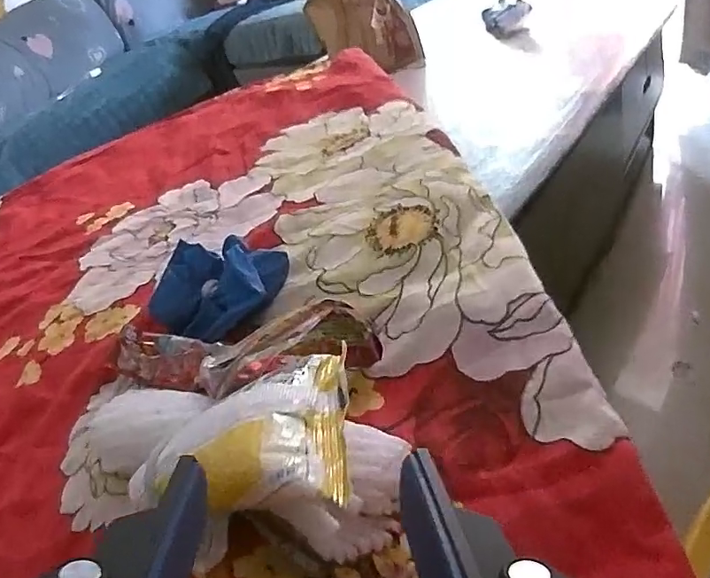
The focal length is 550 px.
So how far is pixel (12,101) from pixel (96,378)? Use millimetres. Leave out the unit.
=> 2421
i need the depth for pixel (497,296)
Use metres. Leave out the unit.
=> 0.238
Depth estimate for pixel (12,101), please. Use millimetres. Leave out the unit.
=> 2030
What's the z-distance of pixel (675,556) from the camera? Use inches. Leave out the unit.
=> 5.4
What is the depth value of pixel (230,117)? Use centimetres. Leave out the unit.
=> 54.8
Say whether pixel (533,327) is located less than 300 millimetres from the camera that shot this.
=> yes
